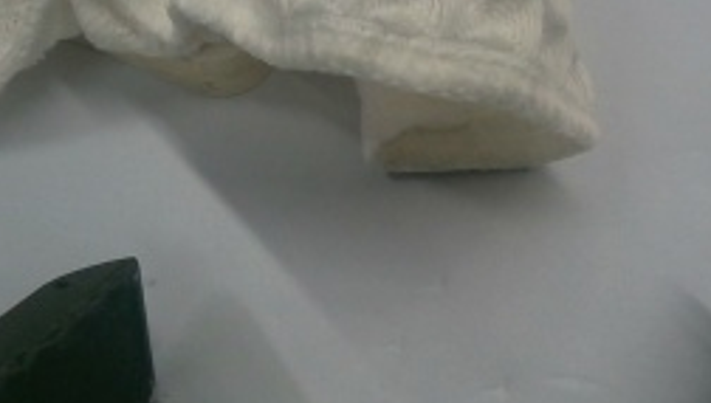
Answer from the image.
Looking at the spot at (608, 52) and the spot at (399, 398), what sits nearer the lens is the spot at (399, 398).
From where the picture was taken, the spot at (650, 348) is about 0.09 meters away.
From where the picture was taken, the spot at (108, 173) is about 0.12 meters away.
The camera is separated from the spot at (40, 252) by 0.11 meters.
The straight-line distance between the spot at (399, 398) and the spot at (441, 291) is 0.02 meters.
